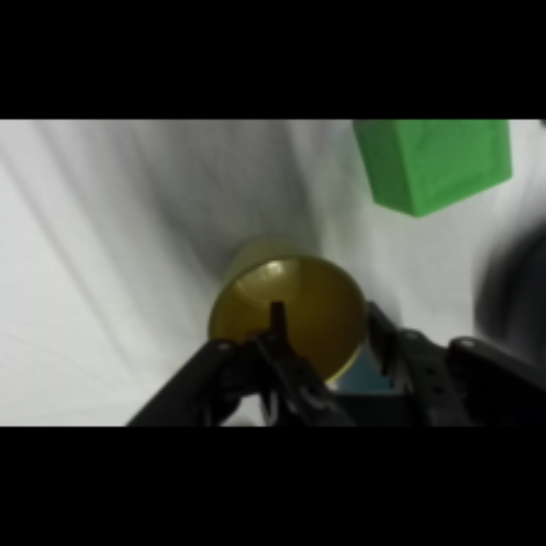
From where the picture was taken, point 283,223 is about 20.3 cm away.
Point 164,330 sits 22.1 cm from the camera.
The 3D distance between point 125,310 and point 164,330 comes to 3.1 cm.
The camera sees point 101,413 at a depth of 24.1 cm.
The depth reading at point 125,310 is 21.3 cm.
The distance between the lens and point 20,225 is 18.5 cm.
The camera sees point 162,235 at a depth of 19.7 cm.
